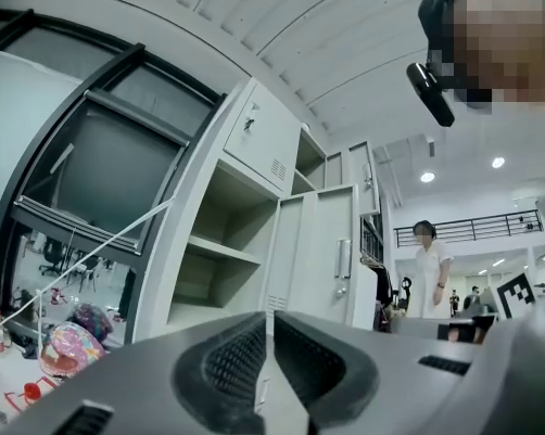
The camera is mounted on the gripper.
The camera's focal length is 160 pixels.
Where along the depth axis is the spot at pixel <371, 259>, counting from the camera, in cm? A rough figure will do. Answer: 242 centimeters.
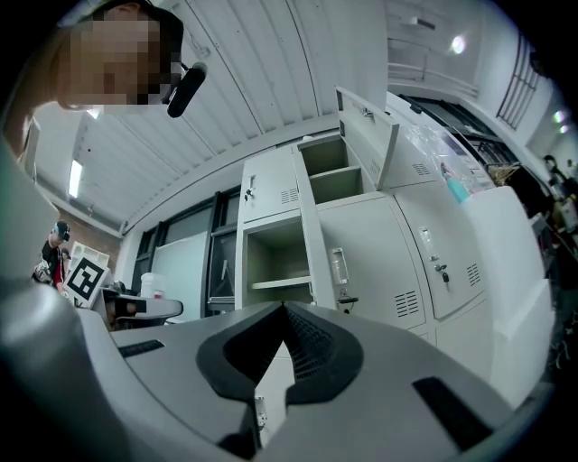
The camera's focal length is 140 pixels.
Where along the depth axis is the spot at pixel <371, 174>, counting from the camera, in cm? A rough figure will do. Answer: 45 centimeters.
